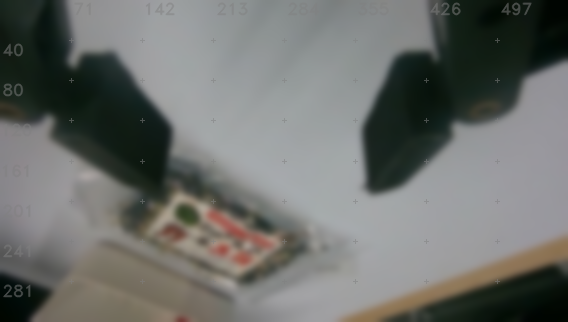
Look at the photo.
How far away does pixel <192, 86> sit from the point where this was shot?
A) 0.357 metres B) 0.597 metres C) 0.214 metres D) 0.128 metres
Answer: C)
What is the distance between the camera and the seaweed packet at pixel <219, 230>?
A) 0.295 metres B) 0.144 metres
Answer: A)
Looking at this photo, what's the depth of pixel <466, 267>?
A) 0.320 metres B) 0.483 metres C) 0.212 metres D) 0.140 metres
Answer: A)
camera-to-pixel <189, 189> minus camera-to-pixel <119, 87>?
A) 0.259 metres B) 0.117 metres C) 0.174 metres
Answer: C)
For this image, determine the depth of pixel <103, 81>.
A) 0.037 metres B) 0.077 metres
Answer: B)
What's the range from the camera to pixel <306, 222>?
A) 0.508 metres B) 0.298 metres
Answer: B)
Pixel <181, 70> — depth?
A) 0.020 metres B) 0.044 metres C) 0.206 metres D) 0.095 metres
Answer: C)
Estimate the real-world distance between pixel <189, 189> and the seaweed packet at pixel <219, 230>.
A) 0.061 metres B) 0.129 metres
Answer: A)
